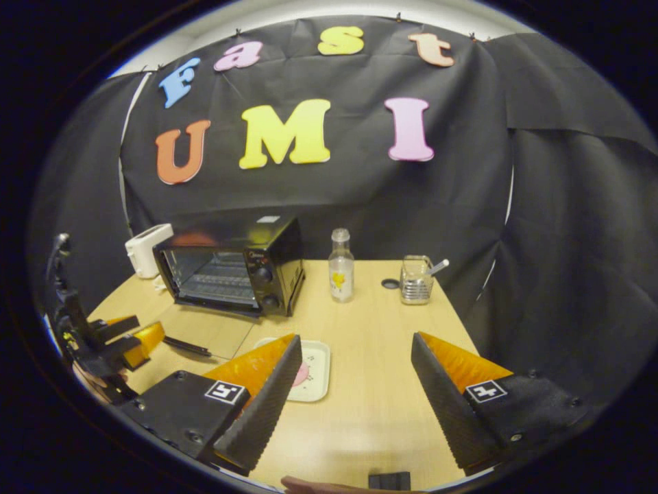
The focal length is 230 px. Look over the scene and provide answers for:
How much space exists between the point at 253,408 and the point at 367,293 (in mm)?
533

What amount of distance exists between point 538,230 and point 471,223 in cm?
29.7

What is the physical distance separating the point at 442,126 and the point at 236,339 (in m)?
0.98

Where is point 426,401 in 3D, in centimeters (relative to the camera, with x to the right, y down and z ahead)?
(14.7, 28.1, 24.4)

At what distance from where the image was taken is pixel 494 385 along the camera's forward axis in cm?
5.3

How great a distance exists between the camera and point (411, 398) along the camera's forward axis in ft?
0.84

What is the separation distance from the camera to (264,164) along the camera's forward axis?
751 millimetres

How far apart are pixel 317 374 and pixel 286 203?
654mm

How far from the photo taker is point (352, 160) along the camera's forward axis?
0.73m

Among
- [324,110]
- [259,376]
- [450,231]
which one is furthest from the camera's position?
[450,231]

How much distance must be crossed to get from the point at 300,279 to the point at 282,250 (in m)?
0.16

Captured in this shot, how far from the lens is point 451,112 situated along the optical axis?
59.9cm

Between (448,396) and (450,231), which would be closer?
(448,396)

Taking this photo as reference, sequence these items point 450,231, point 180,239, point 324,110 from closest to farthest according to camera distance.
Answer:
point 180,239 → point 324,110 → point 450,231

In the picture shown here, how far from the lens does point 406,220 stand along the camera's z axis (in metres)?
0.79

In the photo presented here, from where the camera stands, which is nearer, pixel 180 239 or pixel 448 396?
pixel 448 396

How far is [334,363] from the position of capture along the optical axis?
0.35 meters

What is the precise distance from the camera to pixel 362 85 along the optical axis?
1.990 feet

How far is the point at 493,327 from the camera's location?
72.3 centimetres

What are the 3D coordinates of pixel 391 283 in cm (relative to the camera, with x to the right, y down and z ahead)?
(17.8, 11.9, 60.5)

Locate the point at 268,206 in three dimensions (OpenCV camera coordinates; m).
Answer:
(-0.232, -0.175, 0.804)

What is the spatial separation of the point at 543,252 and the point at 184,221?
1413 mm

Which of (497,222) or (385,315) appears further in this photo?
(497,222)
